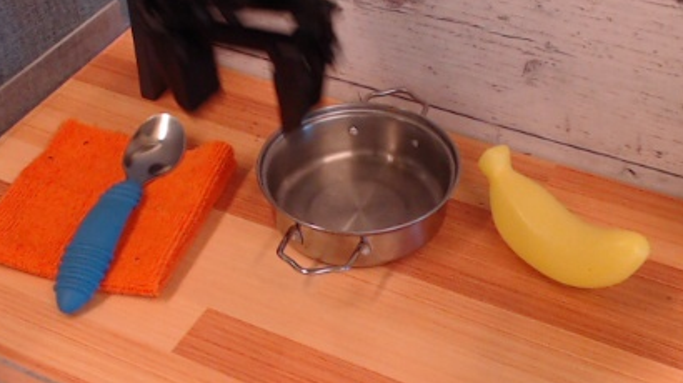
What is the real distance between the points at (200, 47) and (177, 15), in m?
0.025
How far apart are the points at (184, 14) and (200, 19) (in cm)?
1.0
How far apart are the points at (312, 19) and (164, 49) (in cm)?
7.5
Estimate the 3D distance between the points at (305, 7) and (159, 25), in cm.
7.4
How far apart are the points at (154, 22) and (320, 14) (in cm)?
8.4
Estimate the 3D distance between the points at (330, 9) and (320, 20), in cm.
0.8
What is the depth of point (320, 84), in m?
0.472
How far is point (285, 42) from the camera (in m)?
0.436
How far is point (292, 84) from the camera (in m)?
0.447
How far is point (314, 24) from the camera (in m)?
0.439
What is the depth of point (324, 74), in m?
0.468
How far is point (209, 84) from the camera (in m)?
0.500
